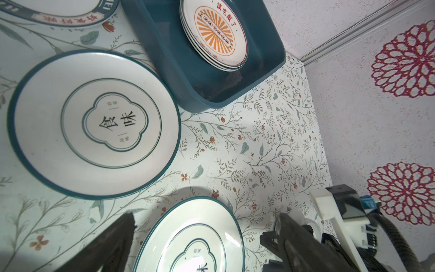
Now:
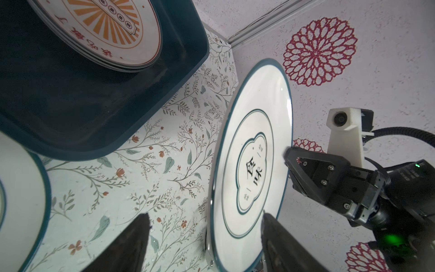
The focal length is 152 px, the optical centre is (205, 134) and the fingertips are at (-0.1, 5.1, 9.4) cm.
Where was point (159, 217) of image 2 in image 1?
[235, 187]
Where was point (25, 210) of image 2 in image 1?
[167, 138]
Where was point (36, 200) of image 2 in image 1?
[173, 134]
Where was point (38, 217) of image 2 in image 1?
[173, 145]
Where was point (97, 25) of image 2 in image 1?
[210, 41]
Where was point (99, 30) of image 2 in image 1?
[211, 44]
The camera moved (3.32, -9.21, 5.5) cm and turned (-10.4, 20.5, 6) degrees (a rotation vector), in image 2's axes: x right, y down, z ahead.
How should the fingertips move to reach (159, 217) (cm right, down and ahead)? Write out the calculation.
Same point in image 1: (235, 187)
Lens distortion: small
Corrected for the turn = (235, 187) rotated by (10.4, -20.5, -6) degrees = (184, 157)
Disparity in y = 157 − 217 = -60 px
Pixels from centre = 157 − 134 = 23 px
Depth = (focal length × move down − pixels from centre × move ahead) ÷ disparity = (152 × (-9.21) − 23 × 5.5) ÷ (-60) = (-1399.92 − 126.5) ÷ (-60) = -1526.42 ÷ (-60) = 25.4 cm
Right of the camera ≈ -7.6 cm
Down from the camera ≈ 12.9 cm
From the fingertips = (right, down, depth) − fingertips = (-7.6, 12.9, 25.4) − (-0.1, 5.1, 9.4) = (-7.5, 7.8, 16.0) cm
If I closed now, would that point be between the fingertips? no
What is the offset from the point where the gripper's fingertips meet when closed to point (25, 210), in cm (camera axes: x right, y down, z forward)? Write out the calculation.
Same point in image 1: (167, 138)
Lens distortion: small
Corrected for the turn = (167, 138) rotated by (10.4, -20.5, -6) degrees = (99, 116)
Disparity in y = 116 − 210 = -94 px
Pixels from centre = 116 − 134 = -18 px
Depth = (focal length × move down − pixels from centre × move ahead) ÷ disparity = (152 × (-9.21) − (-18) × 5.5) ÷ (-94) = (-1399.92 − (-99)) ÷ (-94) = -1300.92 ÷ (-94) = 13.8 cm
Right of the camera ≈ -16.4 cm
Down from the camera ≈ 6.5 cm
From the fingertips = (right, down, depth) − fingertips = (-16.4, 6.5, 13.8) − (-0.1, 5.1, 9.4) = (-16.3, 1.4, 4.4) cm
If I closed now, would that point be between the fingertips? no
